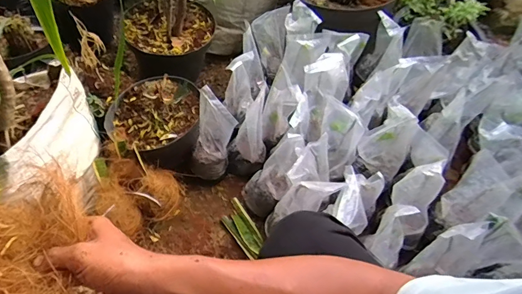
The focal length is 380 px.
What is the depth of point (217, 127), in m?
0.828
